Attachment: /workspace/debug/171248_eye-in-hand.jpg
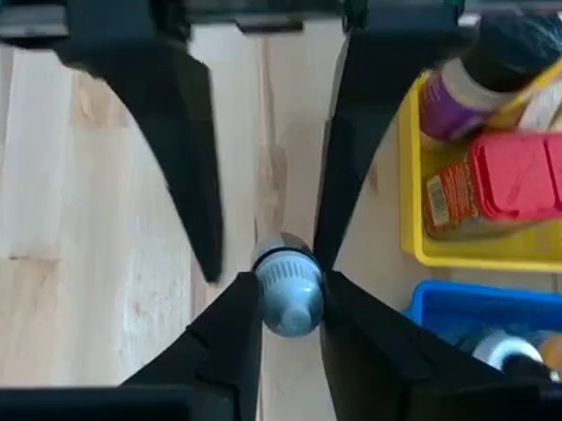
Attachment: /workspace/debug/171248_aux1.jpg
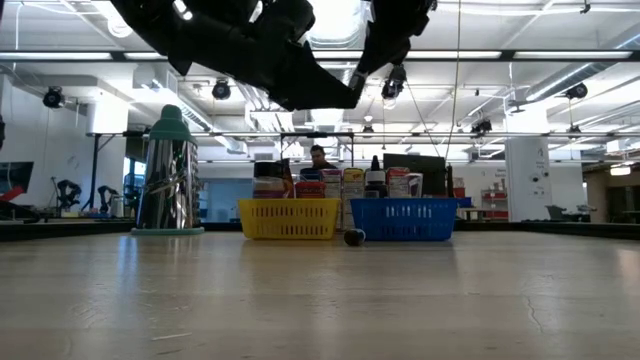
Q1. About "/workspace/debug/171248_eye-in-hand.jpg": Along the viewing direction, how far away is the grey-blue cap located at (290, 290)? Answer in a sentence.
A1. The distance between the camera and the grey-blue cap located at (290, 290) comes out to 9.4 cm.

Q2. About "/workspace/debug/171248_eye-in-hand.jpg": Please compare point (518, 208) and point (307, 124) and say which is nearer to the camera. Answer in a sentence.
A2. Between point (518, 208) and point (307, 124), the one more in the foreground is point (518, 208).

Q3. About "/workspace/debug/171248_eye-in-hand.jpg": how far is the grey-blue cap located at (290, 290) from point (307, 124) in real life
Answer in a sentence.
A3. The Euclidean distance from point (307, 124) to the grey-blue cap located at (290, 290) measures 25.0 cm.

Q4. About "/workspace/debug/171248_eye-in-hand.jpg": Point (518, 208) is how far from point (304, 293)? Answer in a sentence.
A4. The straight-line distance between point (304, 293) and point (518, 208) is 18.7 cm.

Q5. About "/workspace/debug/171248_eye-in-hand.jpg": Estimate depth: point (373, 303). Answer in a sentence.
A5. The z-distance from the camera to point (373, 303) is 8.6 cm.

